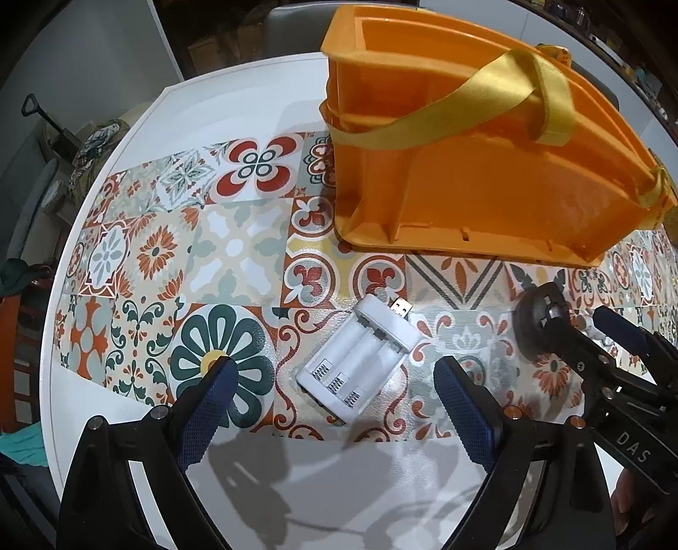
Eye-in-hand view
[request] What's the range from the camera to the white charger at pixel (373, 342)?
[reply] About 16.6 cm from the camera.
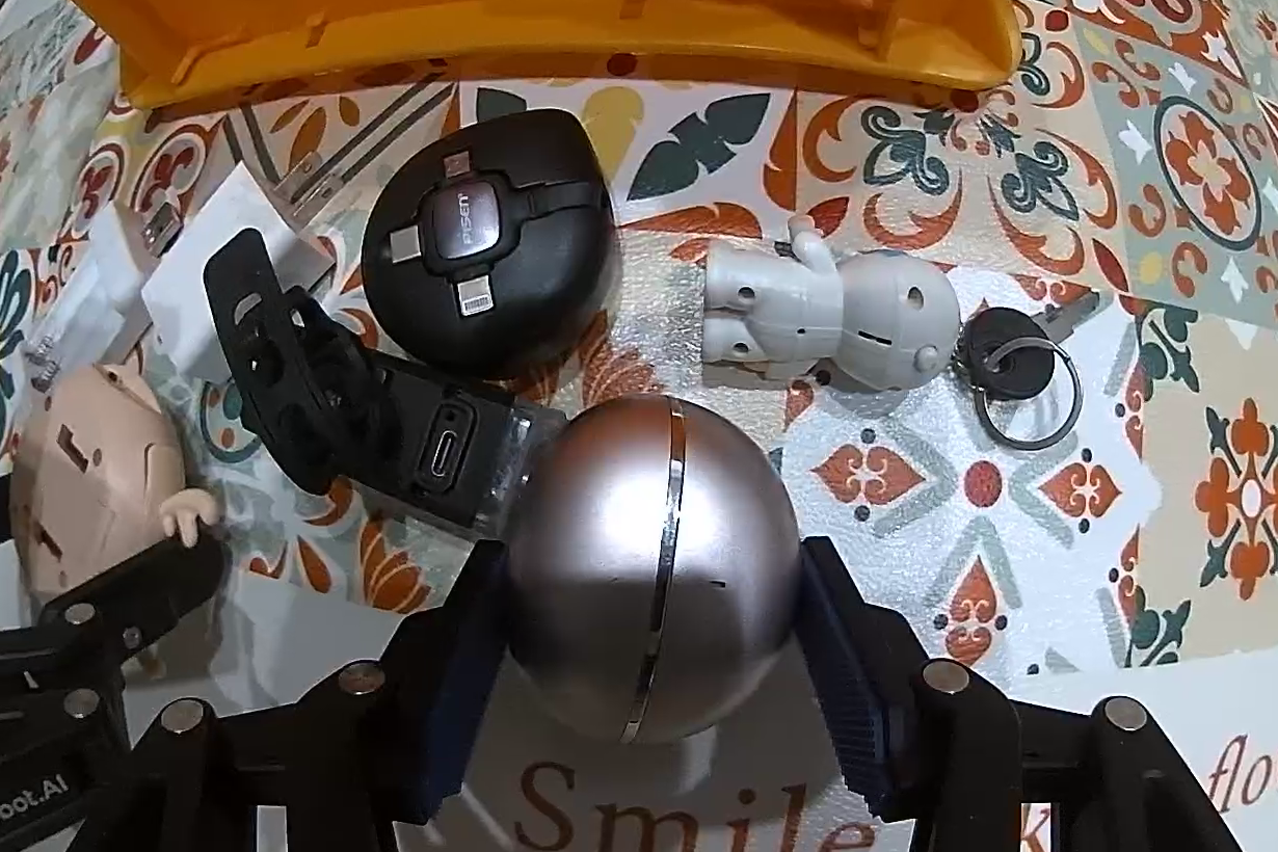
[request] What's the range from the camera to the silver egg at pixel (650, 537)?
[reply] About 9.9 cm from the camera.
